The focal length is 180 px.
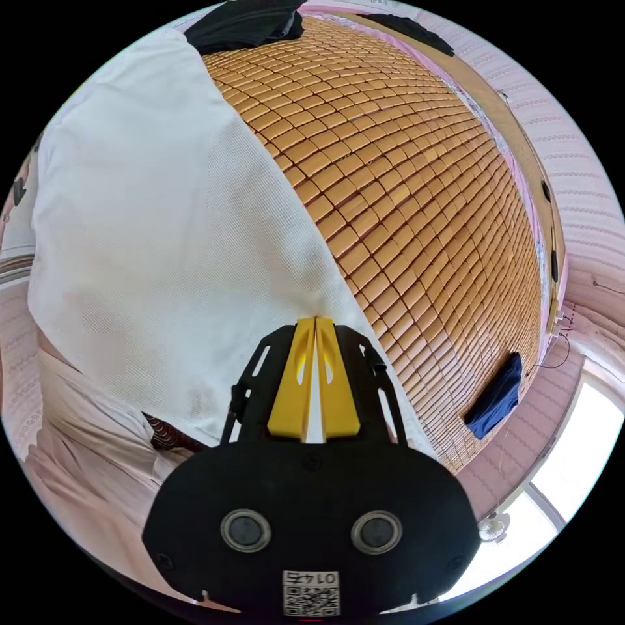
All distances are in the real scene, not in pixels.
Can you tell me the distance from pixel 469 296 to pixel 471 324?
64 millimetres

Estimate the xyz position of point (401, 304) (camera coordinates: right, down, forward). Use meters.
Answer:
(0.143, -0.022, 0.265)

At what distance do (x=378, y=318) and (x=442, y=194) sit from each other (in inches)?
10.49

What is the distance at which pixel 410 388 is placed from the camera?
305 millimetres

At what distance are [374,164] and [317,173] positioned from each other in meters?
0.10

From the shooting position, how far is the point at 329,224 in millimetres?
218

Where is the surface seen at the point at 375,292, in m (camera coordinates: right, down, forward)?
(0.094, -0.038, 0.253)

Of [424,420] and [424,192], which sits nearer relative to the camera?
[424,192]

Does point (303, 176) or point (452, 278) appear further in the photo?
point (452, 278)

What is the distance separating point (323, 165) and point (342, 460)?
0.29 meters

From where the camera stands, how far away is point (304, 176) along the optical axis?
0.637ft

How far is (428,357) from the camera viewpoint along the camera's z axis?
298 millimetres

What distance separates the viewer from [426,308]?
0.902ft

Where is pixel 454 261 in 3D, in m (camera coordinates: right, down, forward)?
(0.268, -0.107, 0.267)

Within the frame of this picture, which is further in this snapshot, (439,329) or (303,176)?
(439,329)

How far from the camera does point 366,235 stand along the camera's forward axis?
23.1cm

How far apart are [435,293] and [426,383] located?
180 mm

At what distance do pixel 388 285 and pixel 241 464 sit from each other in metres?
0.27

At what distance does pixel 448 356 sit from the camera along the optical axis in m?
0.31

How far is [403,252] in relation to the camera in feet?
0.81

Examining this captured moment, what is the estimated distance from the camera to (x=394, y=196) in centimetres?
22.3
